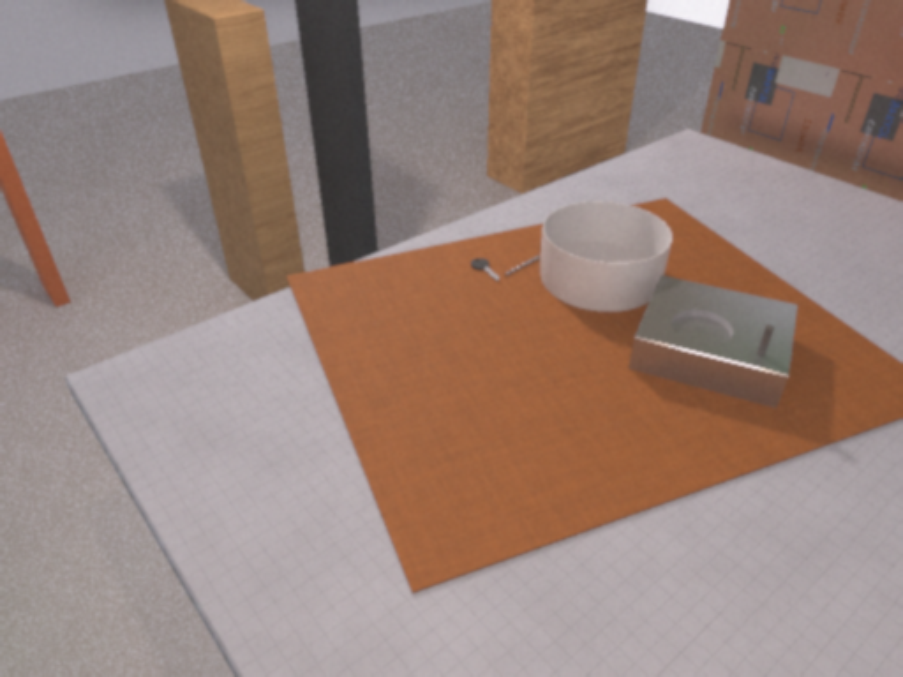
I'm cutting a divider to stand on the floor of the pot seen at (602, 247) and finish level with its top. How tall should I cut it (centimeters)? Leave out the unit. 4.9
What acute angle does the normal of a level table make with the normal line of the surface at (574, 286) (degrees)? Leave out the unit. 88
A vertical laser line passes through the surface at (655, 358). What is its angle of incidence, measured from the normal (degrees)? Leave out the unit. 90
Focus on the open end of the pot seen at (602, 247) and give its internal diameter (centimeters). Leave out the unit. 12.8
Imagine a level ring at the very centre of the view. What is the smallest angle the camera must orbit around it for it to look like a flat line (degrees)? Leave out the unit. 38
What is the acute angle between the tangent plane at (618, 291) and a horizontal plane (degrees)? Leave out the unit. 88
